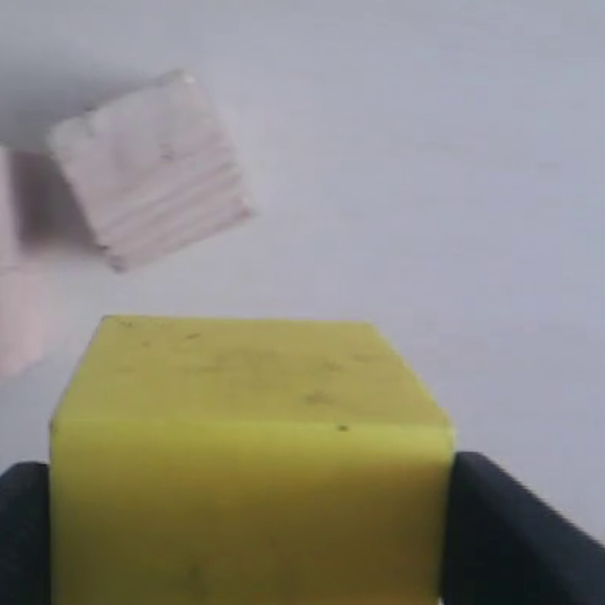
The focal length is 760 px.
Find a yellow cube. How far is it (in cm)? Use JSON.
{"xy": [251, 468], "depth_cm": 10.4}
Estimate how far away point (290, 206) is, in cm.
28.3
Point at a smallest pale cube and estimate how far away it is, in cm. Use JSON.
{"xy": [149, 163], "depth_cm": 23.6}
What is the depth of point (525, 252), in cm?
27.8
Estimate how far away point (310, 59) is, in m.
0.27
